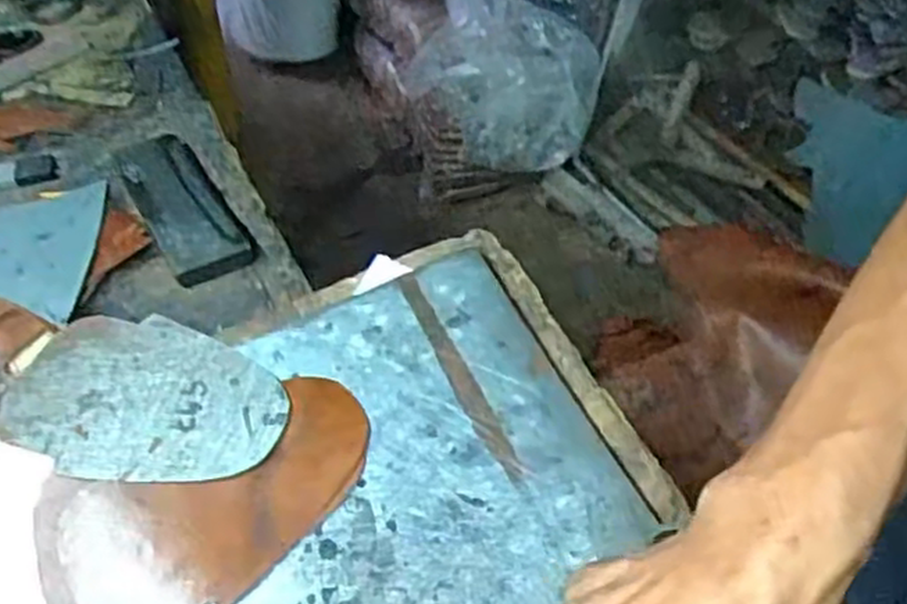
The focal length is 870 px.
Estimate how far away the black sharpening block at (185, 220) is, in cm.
61.2
